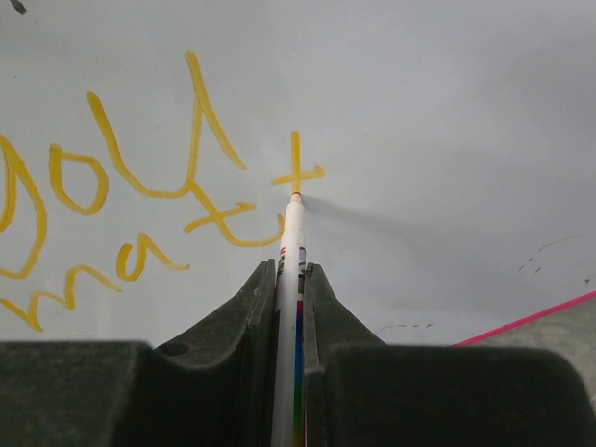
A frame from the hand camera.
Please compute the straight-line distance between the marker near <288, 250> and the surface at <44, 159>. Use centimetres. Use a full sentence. Measured point to point, the marker near <288, 250> and the surface at <44, 159> are 10.0cm apart.
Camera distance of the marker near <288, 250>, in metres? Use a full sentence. The distance between the lens and the marker near <288, 250> is 0.151m.
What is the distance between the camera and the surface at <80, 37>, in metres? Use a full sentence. In camera coordinates, the surface at <80, 37> has a depth of 0.136m.
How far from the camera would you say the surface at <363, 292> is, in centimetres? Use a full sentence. The camera sees the surface at <363, 292> at a depth of 23.1cm.
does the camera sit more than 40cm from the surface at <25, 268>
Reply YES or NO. NO
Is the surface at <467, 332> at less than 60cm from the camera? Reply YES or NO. YES
